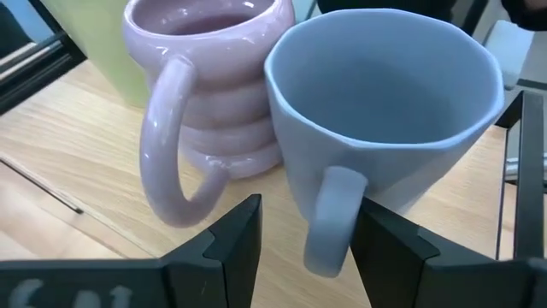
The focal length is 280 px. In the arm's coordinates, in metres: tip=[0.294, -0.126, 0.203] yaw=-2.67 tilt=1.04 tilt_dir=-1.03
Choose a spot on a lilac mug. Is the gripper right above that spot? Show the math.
Lilac mug: pixel (209, 85)
Going straight down, the gripper lands at: (307, 257)
Error right in the image ≈ -0.039 m
Error up in the image ≈ 0.051 m
Image right, in the arm's axes = (cos(yaw), sin(yaw)) = (cos(-2.67), sin(-2.67)) = (-0.891, -0.454)
Image up, in the arm's axes = (-sin(yaw), cos(yaw)) = (0.454, -0.891)
Move = error right × image right + error up × image up = -0.039 × (-0.891, -0.454) + 0.051 × (0.454, -0.891) = (0.058, -0.028) m
Goal = tip + move = (0.294, -0.126) + (0.058, -0.028) = (0.352, -0.154) m
Length of the move = √(0.058² + (-0.028)²) = 0.064 m
Lined up (within 0.02 m)? 0.064 ≥ 0.02, so no
